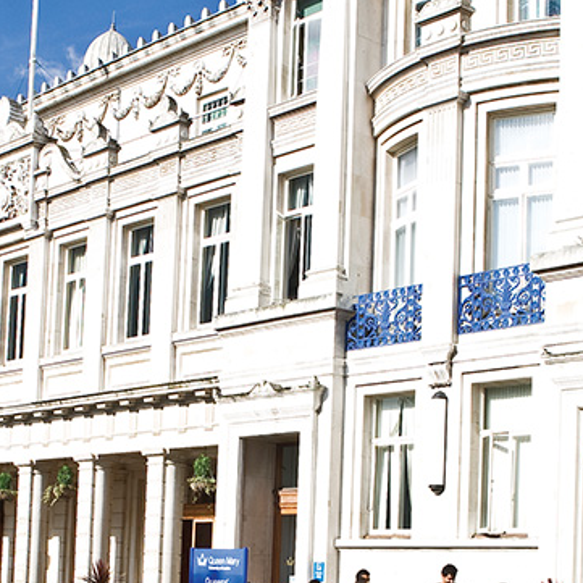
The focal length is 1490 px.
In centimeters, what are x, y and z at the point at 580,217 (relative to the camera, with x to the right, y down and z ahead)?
(424, -110, 2201)

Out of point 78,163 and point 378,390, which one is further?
point 78,163

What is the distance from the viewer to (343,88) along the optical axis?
2657 cm

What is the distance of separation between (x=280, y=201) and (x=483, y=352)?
668 centimetres

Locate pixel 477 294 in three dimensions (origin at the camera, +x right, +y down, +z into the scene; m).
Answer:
(2.97, 0.05, 23.93)

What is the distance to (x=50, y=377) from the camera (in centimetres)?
3612

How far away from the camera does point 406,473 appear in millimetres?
25190

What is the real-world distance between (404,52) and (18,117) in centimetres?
1756

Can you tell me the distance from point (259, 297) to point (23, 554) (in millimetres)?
11693

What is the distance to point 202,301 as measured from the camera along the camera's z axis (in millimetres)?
32141

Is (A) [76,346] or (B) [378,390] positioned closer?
(B) [378,390]

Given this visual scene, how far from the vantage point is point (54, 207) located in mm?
36699

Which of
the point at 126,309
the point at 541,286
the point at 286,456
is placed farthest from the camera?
the point at 126,309

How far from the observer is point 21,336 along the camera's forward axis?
37.8m

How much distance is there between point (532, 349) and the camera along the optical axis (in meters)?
22.8

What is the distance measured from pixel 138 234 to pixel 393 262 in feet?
32.8

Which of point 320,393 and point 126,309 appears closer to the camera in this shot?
point 320,393

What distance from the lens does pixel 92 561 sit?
33218mm

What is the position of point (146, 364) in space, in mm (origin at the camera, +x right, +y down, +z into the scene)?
(-3230, 1612, 32990)

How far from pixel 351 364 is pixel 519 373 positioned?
12.4 ft

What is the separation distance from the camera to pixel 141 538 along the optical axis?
3459 centimetres

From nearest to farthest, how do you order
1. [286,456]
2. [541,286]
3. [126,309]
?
1. [541,286]
2. [286,456]
3. [126,309]

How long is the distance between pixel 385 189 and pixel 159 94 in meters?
11.0
